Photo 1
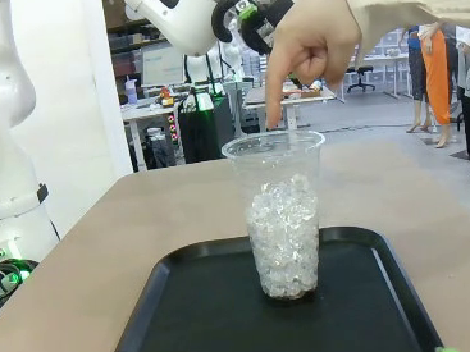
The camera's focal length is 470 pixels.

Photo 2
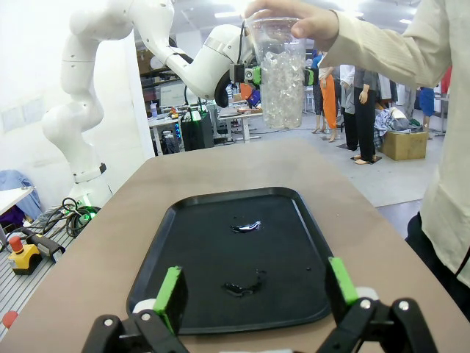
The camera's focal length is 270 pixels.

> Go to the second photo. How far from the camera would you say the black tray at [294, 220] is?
418 millimetres from the camera.
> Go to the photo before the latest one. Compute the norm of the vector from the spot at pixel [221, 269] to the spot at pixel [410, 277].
roughly 196 millimetres
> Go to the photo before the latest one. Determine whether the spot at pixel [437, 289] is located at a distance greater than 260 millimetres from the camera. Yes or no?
Yes.
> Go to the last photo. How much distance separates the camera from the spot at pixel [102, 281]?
Maybe 342 millimetres.
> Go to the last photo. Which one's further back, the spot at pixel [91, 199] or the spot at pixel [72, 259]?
The spot at pixel [91, 199], by depth.
